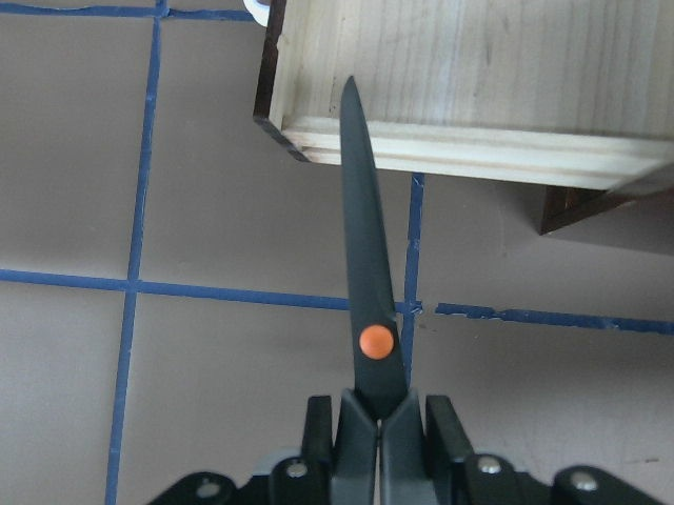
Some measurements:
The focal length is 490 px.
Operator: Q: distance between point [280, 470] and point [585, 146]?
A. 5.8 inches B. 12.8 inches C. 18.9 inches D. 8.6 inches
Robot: D
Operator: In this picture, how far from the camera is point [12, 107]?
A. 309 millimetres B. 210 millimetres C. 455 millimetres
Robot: C
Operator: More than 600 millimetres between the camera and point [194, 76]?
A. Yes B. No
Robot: B
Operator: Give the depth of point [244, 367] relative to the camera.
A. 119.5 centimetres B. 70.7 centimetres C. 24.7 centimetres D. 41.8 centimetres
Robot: D
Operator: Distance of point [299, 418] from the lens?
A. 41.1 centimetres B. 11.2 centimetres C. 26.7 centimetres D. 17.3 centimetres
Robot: A
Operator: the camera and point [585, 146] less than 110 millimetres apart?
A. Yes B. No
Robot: B
